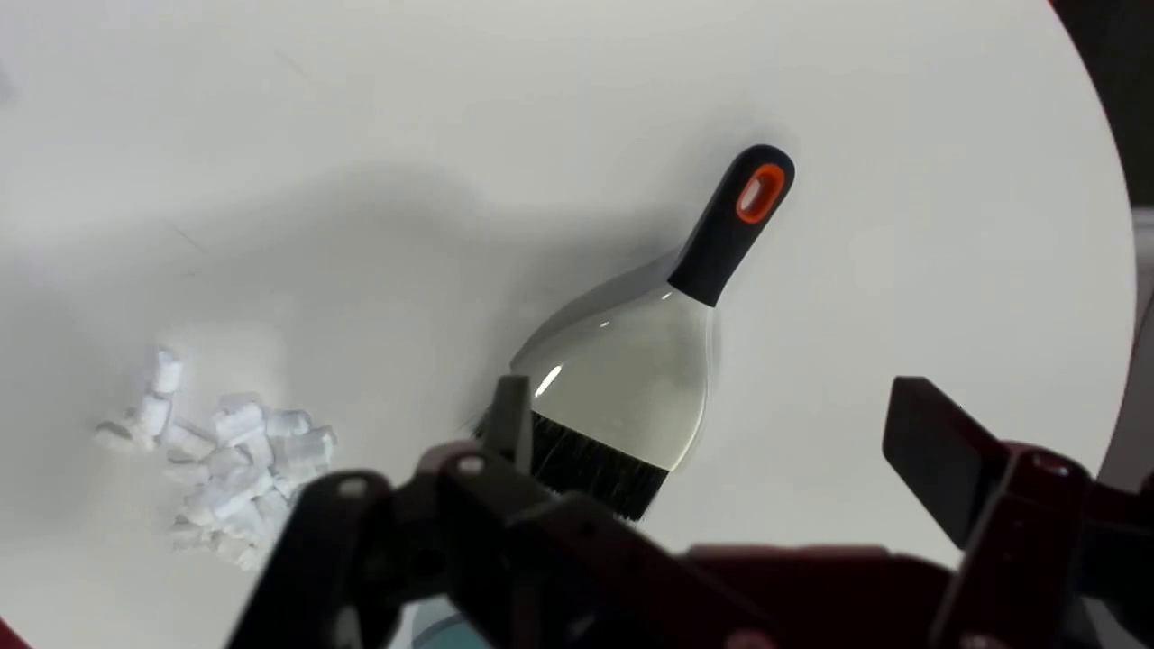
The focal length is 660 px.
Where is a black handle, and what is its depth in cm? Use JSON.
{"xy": [751, 192], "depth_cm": 38.7}
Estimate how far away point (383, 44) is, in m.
0.372
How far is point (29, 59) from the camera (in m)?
0.370
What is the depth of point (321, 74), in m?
0.378
